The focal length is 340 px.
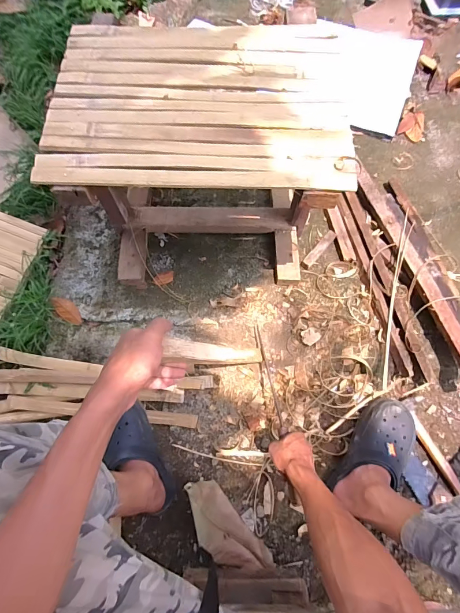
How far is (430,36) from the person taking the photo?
112.8cm

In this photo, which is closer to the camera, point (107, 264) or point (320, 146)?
point (320, 146)

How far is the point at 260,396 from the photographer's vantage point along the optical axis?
80.5 centimetres

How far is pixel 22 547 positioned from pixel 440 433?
0.83 m

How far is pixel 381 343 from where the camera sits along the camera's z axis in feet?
2.65

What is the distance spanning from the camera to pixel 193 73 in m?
0.59

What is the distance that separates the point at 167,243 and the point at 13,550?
73.6 cm

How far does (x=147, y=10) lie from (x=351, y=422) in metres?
1.57

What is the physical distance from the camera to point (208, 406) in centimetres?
80.5

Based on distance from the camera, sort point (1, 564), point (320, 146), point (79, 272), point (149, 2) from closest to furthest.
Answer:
point (1, 564)
point (320, 146)
point (79, 272)
point (149, 2)

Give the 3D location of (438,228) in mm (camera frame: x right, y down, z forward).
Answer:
(562, -209, 903)

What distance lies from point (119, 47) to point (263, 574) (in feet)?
3.51

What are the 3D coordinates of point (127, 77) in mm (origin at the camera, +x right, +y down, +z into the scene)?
(-181, -406, 594)

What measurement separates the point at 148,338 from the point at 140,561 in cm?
26.6

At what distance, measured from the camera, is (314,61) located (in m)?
0.60

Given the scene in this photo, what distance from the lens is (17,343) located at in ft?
2.58

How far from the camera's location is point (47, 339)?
0.84 meters

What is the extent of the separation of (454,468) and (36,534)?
81.0 centimetres

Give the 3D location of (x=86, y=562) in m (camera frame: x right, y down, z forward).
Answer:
(-0.152, 0.272, 0.356)

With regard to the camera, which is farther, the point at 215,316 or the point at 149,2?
the point at 149,2

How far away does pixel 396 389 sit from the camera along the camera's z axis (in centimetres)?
80.8

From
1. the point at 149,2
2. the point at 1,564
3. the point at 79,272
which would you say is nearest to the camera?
the point at 1,564

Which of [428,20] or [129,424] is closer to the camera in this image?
[129,424]
